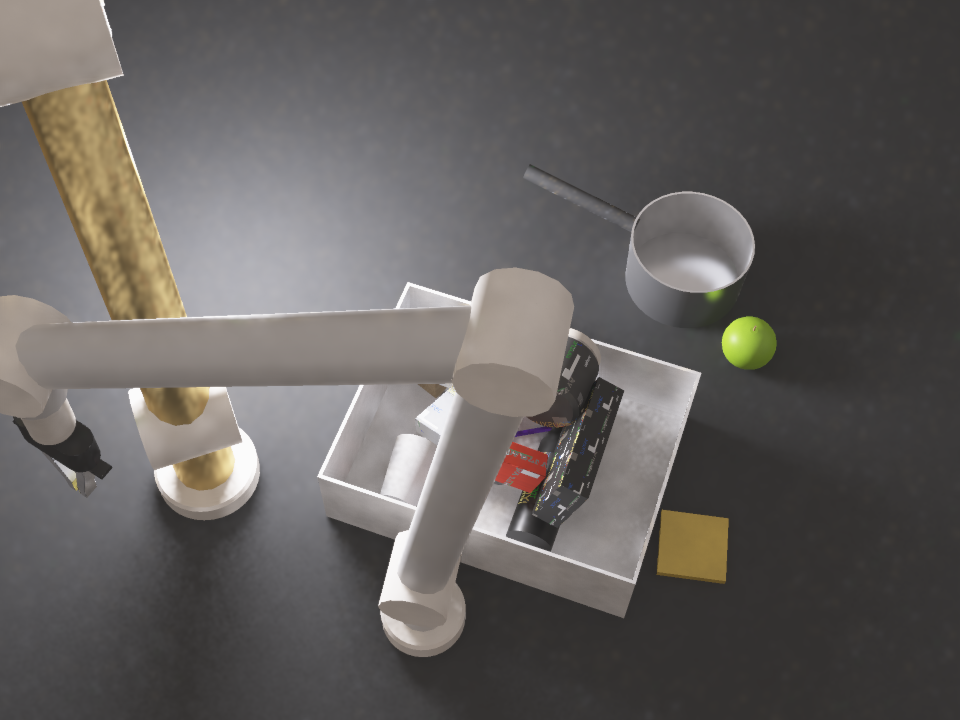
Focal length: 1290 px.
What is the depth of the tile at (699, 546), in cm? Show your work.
Actual span ≈ 8.4 cm
Edges: (659, 542), (726, 550)
Apparent span = √((726 - 659)² + (550 - 542)²) = 67 px
Depth = focal length × actual span / apparent span = 1290 × 8.4 / 67 = 161.7 cm
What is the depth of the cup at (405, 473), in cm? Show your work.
Actual span ≈ 8.5 cm
Edges: (397, 499), (418, 436)
Apparent span = √((418 - 397)² + (499 - 436)²) = 66 px
Depth = focal length × actual span / apparent span = 1290 × 8.5 / 66 = 166.1 cm
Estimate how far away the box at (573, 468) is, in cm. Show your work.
Actual span ≈ 19.2 cm
Edges: (553, 524), (605, 380)
Apparent span = √((605 - 553)² + (524 - 380)²) = 153 px
Depth = focal length × actual span / apparent span = 1290 × 19.2 / 153 = 161.9 cm
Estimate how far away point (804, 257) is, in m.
1.871
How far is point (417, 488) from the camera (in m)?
1.622
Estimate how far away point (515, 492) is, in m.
1.675
